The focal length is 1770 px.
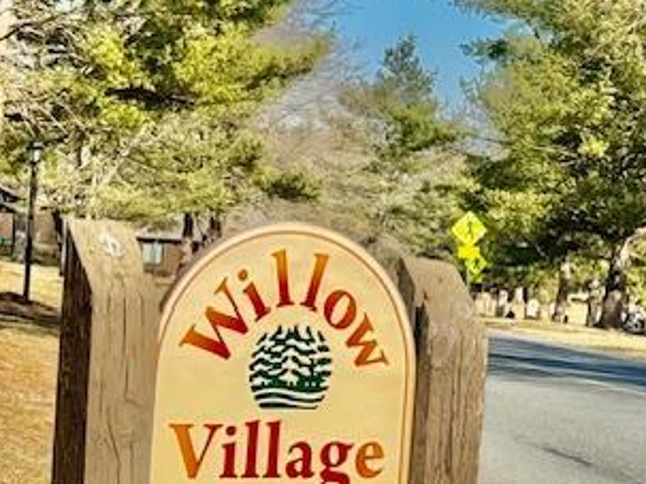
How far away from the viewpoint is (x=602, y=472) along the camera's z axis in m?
13.6

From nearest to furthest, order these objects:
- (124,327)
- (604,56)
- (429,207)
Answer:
(124,327) < (604,56) < (429,207)

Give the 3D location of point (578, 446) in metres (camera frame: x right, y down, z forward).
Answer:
(2.20, 1.76, 15.15)

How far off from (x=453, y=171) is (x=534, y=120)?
20119 mm

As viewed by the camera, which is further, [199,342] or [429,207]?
[429,207]

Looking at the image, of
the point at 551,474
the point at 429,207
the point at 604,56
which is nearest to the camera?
the point at 551,474

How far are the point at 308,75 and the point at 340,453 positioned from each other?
42.4 meters

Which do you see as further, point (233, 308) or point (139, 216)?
point (139, 216)

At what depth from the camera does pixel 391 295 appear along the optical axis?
4210 mm

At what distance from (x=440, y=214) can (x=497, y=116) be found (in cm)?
1778

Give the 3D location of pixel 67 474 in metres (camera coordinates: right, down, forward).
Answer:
(-0.57, 0.52, 3.99)

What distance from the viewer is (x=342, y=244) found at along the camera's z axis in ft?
13.6

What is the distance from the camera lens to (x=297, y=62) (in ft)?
143

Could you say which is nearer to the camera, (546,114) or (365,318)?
(365,318)

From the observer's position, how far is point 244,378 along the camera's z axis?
409 centimetres

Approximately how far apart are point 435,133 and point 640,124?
2356 centimetres

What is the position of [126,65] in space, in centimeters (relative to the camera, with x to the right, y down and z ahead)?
(-300, -271, 2734)

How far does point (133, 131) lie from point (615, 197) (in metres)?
20.1

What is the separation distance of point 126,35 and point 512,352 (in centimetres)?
828

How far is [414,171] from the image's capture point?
7188cm

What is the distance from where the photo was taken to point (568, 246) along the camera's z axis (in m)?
51.3

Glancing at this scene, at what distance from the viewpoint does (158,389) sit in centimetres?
401

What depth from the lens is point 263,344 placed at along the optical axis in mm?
4109
